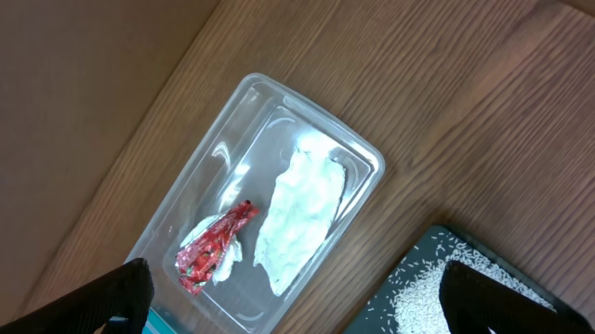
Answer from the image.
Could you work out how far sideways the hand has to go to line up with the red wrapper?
Left by 129 mm.
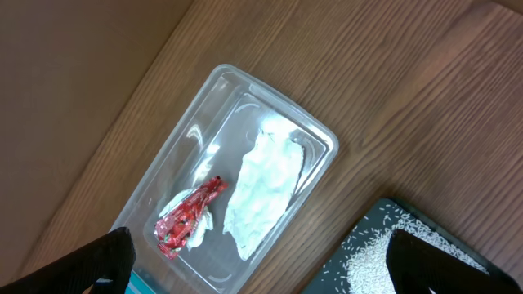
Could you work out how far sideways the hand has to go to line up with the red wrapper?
Left by 129 mm.
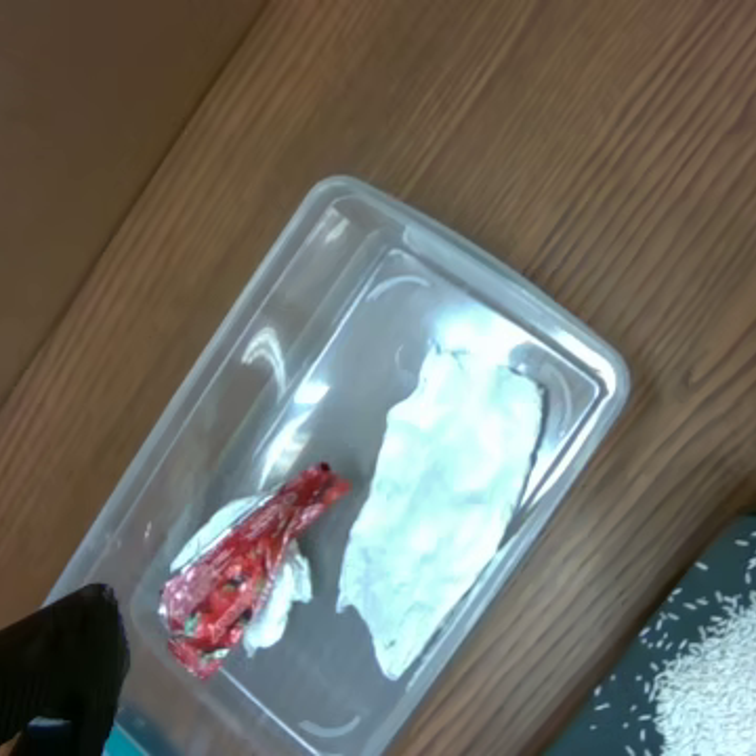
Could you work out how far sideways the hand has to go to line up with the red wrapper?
Left by 139 mm.
